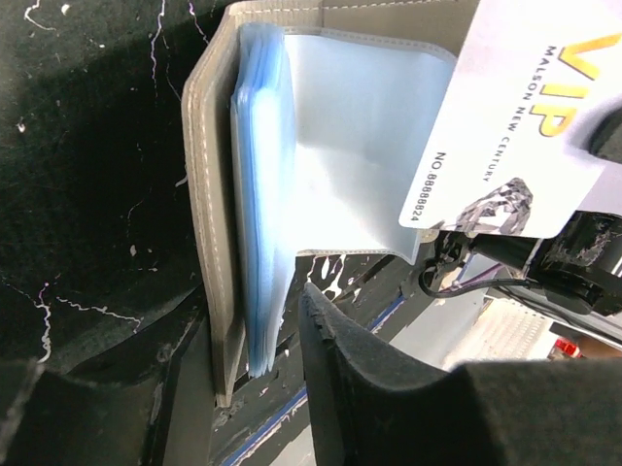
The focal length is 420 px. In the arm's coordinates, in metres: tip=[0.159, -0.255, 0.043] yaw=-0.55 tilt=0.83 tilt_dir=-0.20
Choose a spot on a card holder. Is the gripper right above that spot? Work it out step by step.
Card holder: at (426, 21)
Where the gripper would land: (205, 251)
Gap right in the picture ~ 0.067 m
Gap up in the picture ~ 0.080 m
Picture right, in the arm's axes = (cos(yaw), sin(yaw)) = (cos(-0.55), sin(-0.55)) = (0.853, -0.523)
Picture up, in the arm's axes = (-sin(yaw), cos(yaw)) = (0.523, 0.853)
Move = gap right * picture right + gap up * picture up = 0.067 * (0.853, -0.523) + 0.080 * (0.523, 0.853) = (0.099, 0.033) m
New position = tip + move = (0.159, -0.255) + (0.099, 0.033) = (0.258, -0.222) m
Length of the move = sqrt(0.099**2 + 0.033**2) = 0.104 m
Lined up (within 0.02 m)? 0.104 >= 0.02, so no
